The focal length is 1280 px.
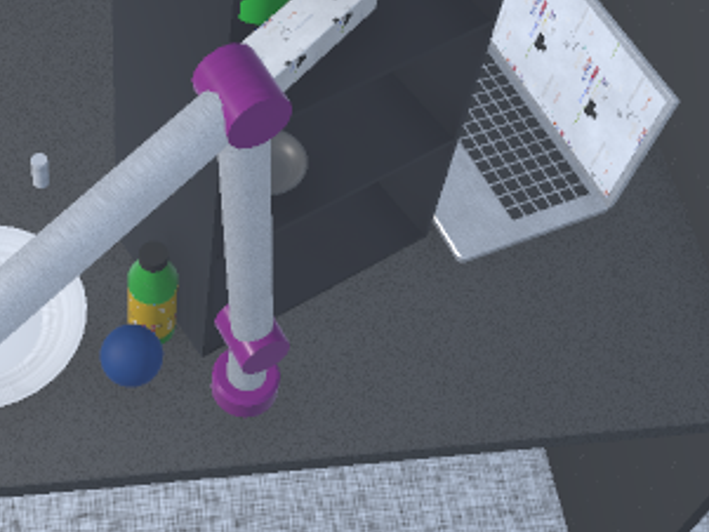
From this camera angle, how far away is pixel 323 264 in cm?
148.7

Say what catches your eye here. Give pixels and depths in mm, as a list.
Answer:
- ball [130, 356]: 1327 mm
- laptop [550, 114]: 1634 mm
- bottle [154, 290]: 1318 mm

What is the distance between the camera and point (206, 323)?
1.348 meters

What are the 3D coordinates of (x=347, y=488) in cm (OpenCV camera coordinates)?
(-1.3, 35.4, 209.5)

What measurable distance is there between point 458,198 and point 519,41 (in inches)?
9.53

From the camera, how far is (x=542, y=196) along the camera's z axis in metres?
1.580

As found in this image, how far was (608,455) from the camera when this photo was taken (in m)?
1.919

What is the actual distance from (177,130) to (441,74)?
0.478 m

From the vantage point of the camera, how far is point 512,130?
64.17 inches

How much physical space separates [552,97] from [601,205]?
0.498ft

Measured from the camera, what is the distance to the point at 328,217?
1524mm

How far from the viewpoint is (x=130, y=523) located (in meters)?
2.011

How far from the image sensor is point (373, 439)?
1.386m

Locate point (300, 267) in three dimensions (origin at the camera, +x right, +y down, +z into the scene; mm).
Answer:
(-63, 1, 1481)
